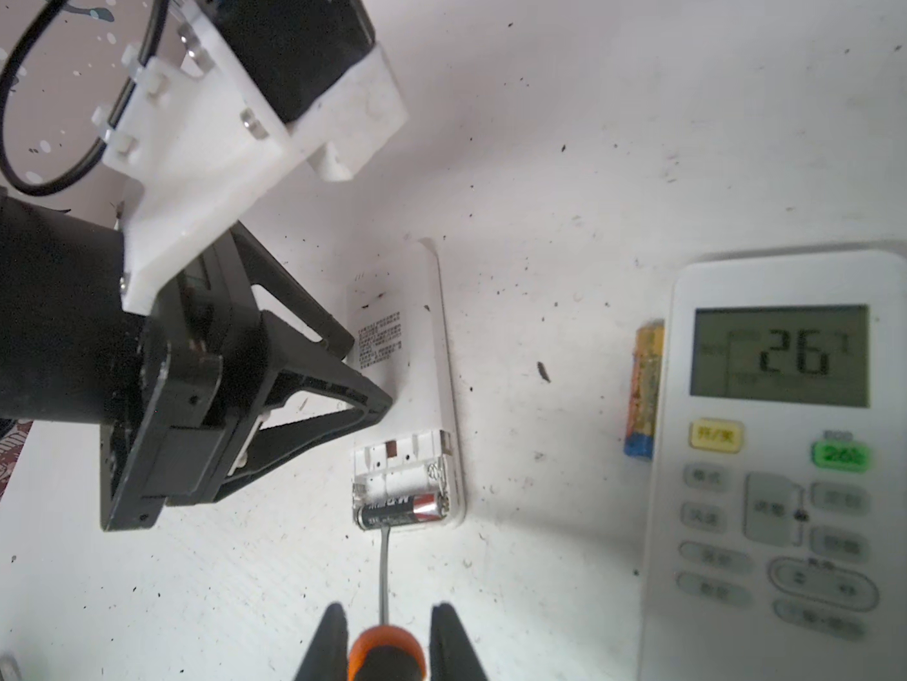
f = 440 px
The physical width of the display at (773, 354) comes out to 2.6 cm.
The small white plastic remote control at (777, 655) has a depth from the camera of 10.7 cm.
